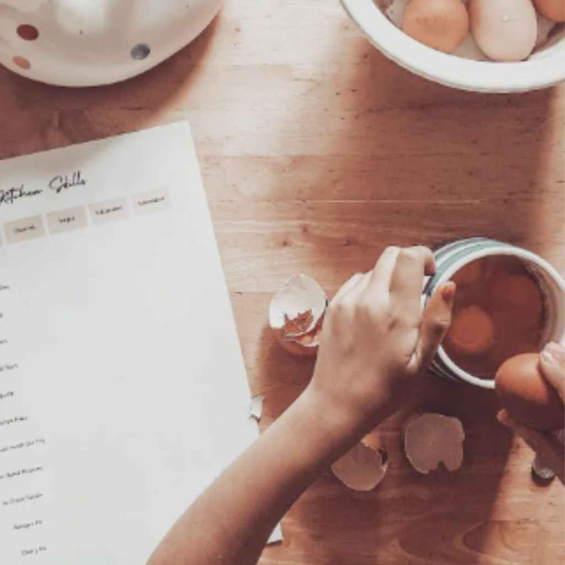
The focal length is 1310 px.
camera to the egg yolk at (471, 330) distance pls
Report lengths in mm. From the viewpoint of this photo, the egg yolk at (471, 330) is 904 millimetres away.
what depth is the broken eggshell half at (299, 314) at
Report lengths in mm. Along the camera's viewing axis, the broken eggshell half at (299, 314) is 927 millimetres out.
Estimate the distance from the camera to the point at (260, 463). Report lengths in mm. The point at (260, 463) sits 871 millimetres from the camera.
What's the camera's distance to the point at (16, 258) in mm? In this image, the depth of the point at (16, 258) is roughly 939 millimetres.
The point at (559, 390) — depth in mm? The distance from the camera to the point at (559, 390) is 817 millimetres.
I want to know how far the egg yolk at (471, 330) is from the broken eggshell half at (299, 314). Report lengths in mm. The broken eggshell half at (299, 314) lies at a distance from the egg yolk at (471, 330) of about 121 millimetres.
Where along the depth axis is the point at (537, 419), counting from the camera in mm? The distance from the camera to the point at (537, 419) comes out to 831 millimetres.
